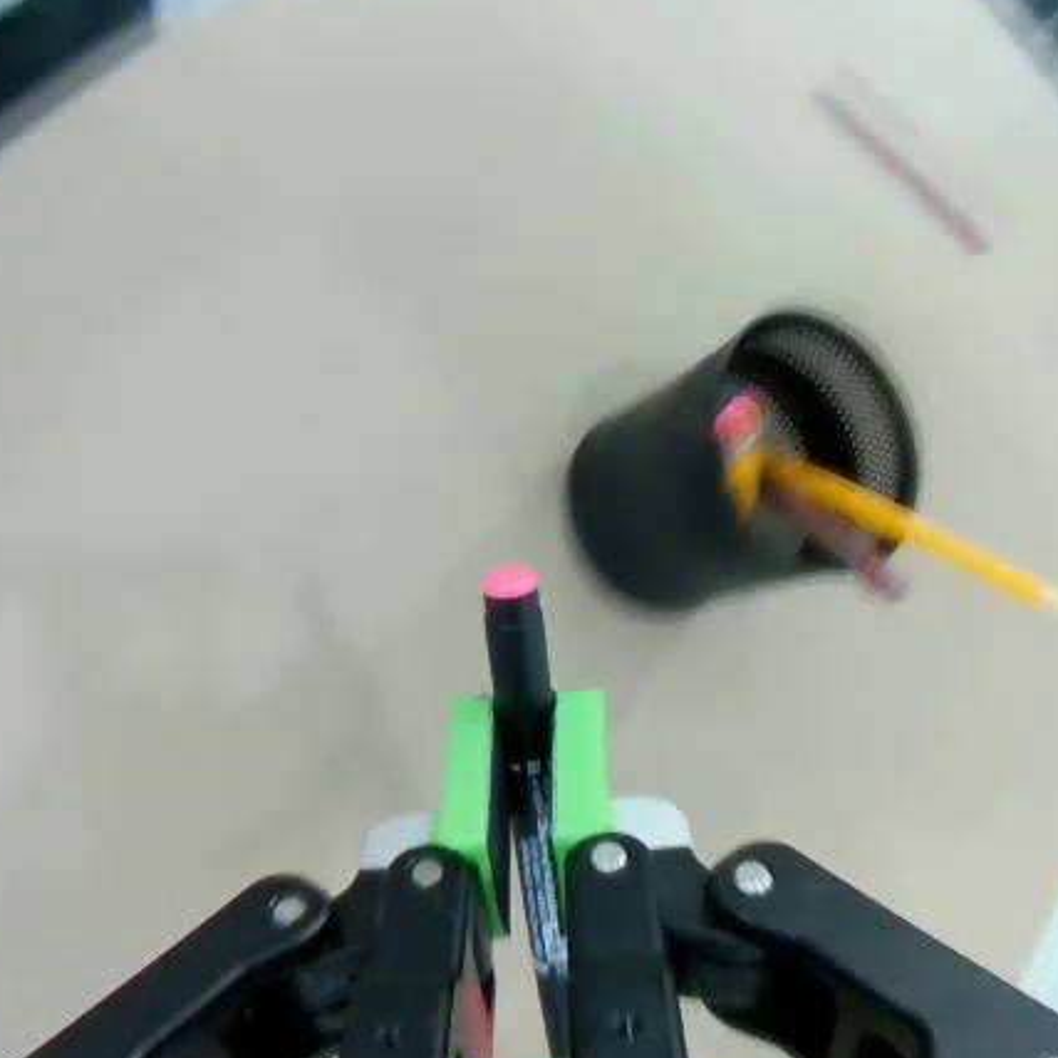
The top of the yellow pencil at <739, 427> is 0.107 m above the work surface.
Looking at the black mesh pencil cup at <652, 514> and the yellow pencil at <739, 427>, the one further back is the black mesh pencil cup.
